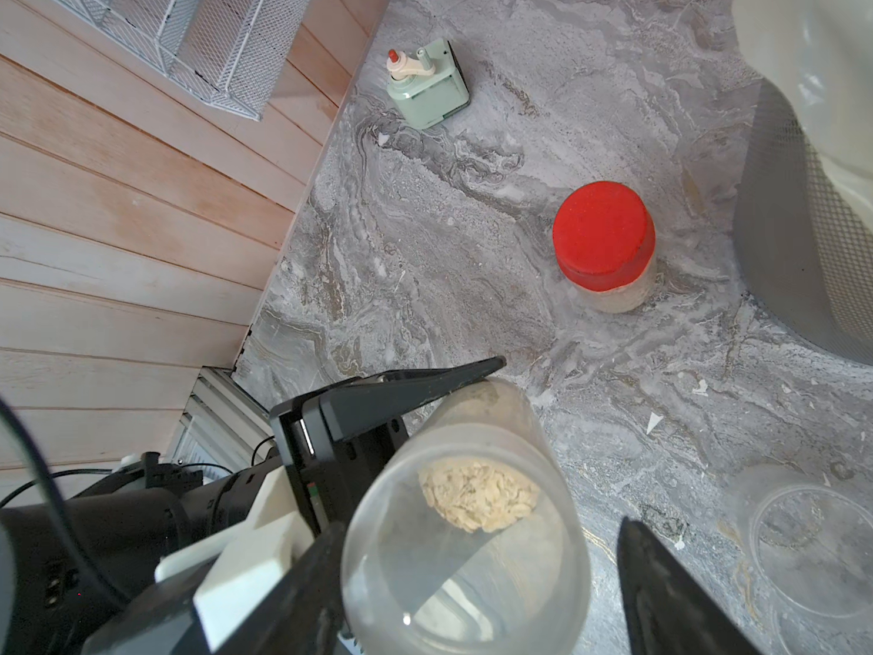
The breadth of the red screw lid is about 6.7 centimeters.
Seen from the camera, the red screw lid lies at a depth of 27.2 centimeters.
